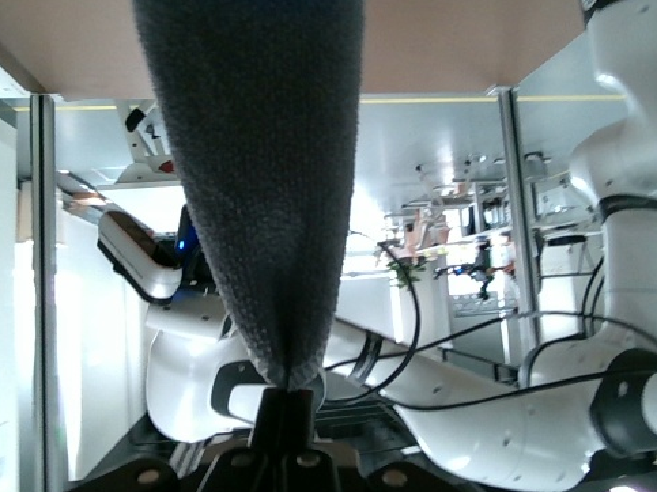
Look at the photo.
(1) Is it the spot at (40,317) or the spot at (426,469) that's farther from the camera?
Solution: the spot at (40,317)
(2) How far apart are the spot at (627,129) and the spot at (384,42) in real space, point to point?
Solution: about 55 centimeters
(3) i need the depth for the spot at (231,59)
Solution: about 13 centimeters
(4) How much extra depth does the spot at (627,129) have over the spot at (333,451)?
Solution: about 53 centimeters
